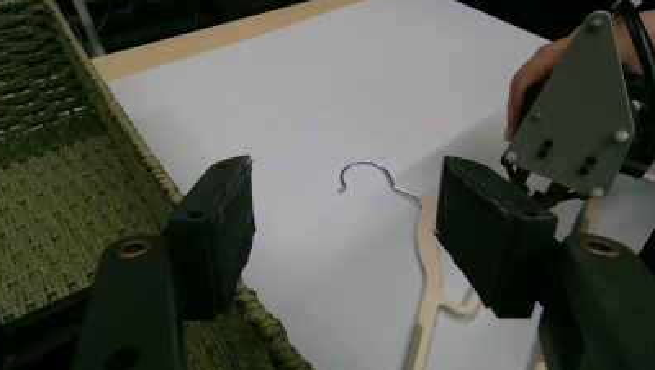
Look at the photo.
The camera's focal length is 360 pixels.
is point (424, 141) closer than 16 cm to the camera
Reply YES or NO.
NO
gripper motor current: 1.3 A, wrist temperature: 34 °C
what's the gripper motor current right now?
1.3 A
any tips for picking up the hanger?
grip it gently by the cream body near the neck, and watch that the hook doesn't snag on anything.
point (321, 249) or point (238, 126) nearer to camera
point (321, 249)
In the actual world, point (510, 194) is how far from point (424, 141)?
30.6 cm
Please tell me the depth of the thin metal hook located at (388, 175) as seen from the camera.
34.1 cm
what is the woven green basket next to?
the white tabletop
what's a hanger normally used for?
hanging up clothes
